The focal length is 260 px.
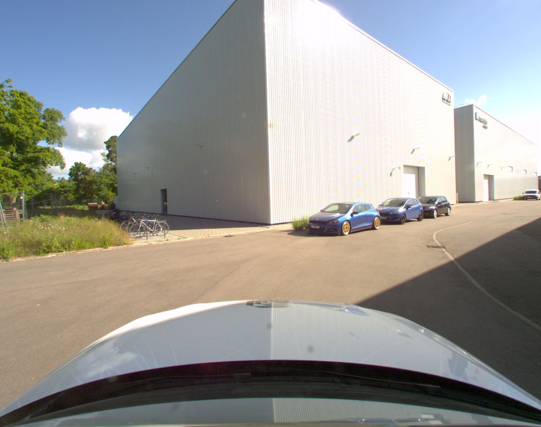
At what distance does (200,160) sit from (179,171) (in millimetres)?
5132

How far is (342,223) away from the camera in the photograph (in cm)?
1109

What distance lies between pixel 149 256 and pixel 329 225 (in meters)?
6.79

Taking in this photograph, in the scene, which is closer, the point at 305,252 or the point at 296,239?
the point at 305,252

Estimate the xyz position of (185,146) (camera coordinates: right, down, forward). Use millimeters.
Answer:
(-7843, -6111, 23909)

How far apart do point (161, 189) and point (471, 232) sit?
28.5 metres

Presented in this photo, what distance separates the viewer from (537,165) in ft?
244

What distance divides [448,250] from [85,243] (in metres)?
11.9

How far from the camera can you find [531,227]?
1144cm

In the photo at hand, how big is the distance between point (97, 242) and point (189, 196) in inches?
581

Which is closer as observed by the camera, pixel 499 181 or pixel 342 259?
pixel 342 259

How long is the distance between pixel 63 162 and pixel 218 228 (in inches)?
2268

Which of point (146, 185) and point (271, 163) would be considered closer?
point (271, 163)

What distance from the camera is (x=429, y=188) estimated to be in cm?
2862

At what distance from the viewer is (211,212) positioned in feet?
67.6

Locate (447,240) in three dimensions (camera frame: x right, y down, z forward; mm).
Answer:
(6367, 948, 9748)

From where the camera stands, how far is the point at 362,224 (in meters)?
12.1

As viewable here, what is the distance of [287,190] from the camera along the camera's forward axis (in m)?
15.6

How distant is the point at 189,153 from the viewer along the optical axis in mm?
23306

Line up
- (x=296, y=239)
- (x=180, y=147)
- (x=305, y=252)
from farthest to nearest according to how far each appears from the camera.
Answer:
1. (x=180, y=147)
2. (x=296, y=239)
3. (x=305, y=252)

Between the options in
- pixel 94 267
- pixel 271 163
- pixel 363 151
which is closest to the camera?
pixel 94 267

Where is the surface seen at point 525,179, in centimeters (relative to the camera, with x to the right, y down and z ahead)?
(5946, -784, 6301)

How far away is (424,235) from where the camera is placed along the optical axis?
11.2m
